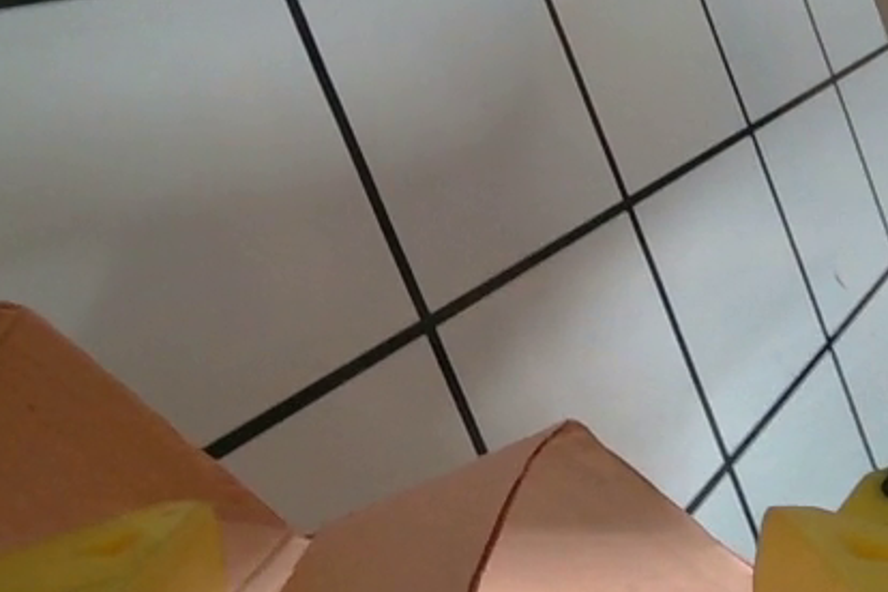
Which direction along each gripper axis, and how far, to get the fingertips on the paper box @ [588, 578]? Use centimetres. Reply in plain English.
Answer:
The gripper-frame move from the fingertips to the paper box @ [588, 578] is 1.4 cm to the right, 2.1 cm down and 1.5 cm forward.
